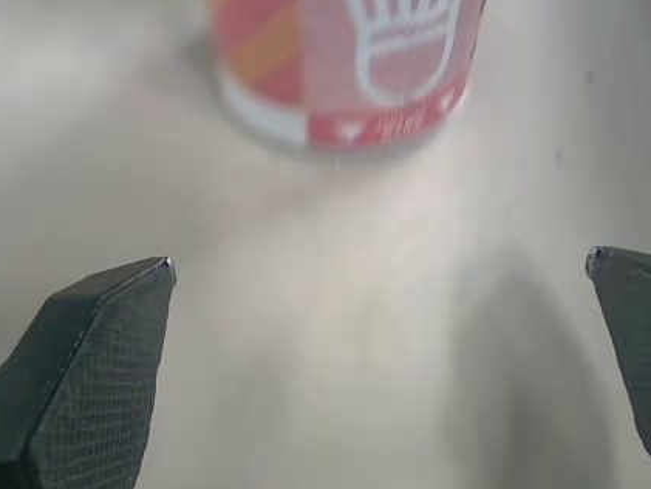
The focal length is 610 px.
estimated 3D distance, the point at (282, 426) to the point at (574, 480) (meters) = 0.047
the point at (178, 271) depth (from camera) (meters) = 0.116
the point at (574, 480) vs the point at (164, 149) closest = point at (574, 480)
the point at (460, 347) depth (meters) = 0.107
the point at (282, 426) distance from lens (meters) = 0.100
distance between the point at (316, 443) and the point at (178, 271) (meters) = 0.042
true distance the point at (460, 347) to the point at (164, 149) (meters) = 0.076
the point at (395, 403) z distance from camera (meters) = 0.102
